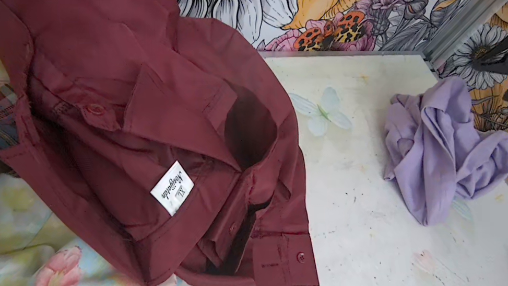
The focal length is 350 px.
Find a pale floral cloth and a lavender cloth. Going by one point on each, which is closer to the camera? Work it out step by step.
Pale floral cloth: pixel (8, 260), depth ≈ 23.7 cm
Lavender cloth: pixel (446, 161), depth ≈ 49.6 cm
Compare the depths: 23.7 < 49.6
Closer: pale floral cloth
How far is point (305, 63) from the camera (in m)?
0.620
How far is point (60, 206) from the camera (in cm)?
23.3
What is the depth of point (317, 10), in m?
0.589
